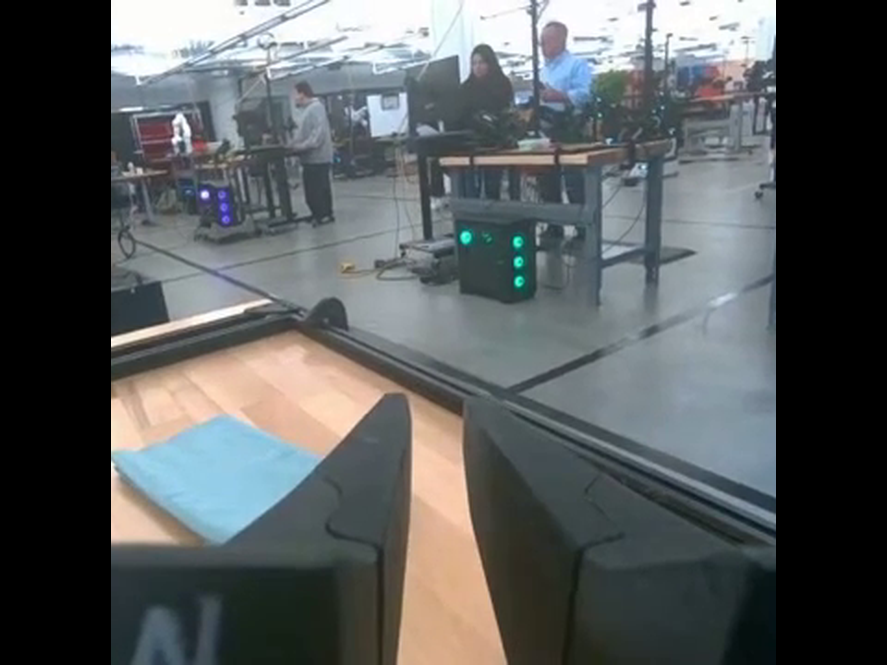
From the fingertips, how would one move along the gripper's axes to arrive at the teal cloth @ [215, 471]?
14.0 cm to the left, then 21.1 cm down, then 29.9 cm forward

